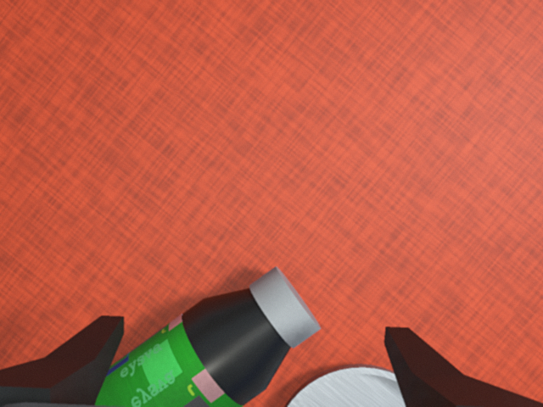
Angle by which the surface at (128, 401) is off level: 27 degrees
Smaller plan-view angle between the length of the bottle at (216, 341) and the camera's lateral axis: 36 degrees
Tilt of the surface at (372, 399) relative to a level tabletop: 0 degrees
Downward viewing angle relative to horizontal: 87 degrees
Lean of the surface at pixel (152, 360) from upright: 42 degrees
